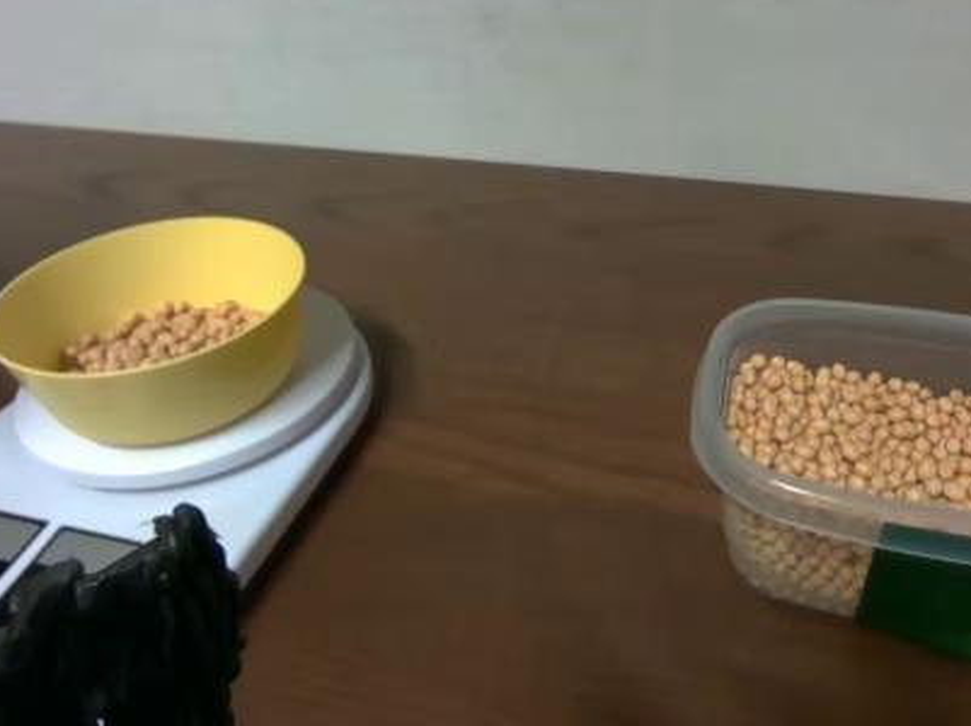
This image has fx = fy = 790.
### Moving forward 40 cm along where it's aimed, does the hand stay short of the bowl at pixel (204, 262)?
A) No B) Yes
A

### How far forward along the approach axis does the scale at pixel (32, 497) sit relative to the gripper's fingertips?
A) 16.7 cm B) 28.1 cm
A

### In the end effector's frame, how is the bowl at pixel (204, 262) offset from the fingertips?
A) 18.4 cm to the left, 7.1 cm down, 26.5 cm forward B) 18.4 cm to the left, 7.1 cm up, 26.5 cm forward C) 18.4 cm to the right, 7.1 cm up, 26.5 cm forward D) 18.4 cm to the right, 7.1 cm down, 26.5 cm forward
A

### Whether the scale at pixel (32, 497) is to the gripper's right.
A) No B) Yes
A

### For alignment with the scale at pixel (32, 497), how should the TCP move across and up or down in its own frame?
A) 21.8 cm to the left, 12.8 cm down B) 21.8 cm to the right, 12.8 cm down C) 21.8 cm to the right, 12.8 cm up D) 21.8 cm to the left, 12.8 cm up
A

